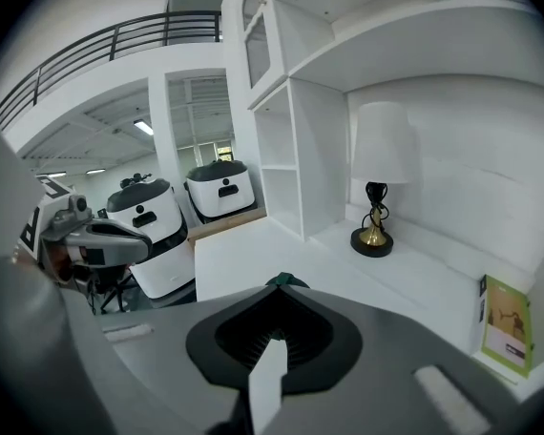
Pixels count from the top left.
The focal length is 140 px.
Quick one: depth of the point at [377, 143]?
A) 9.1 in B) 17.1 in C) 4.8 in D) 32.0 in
A) 9.1 in
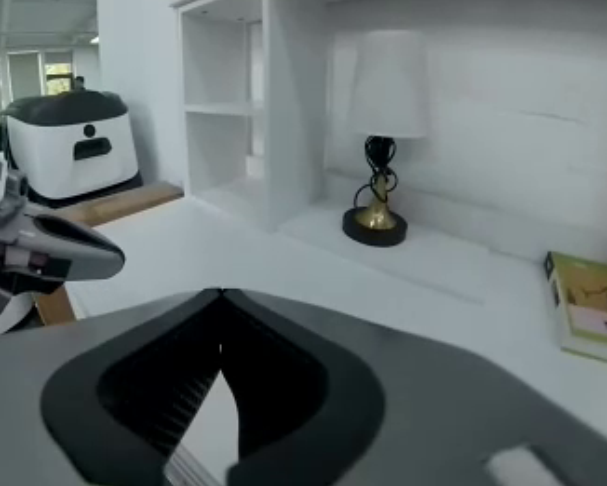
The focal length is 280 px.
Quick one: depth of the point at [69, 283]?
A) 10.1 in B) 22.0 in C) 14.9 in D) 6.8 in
C) 14.9 in
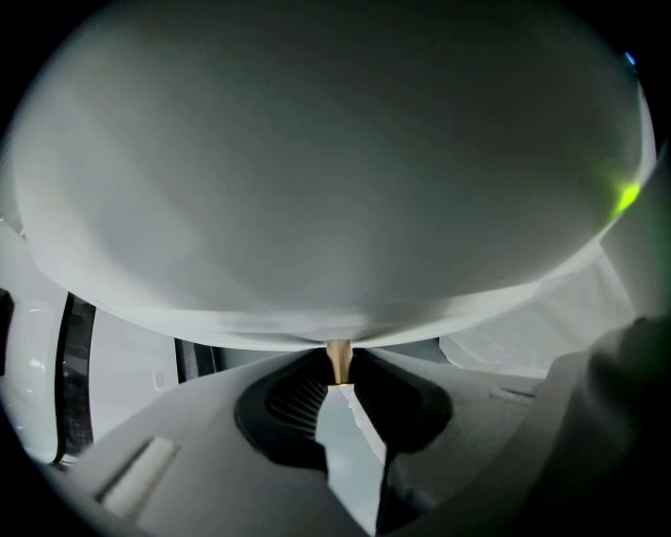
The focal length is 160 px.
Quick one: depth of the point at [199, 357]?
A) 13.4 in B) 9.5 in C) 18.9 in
C) 18.9 in
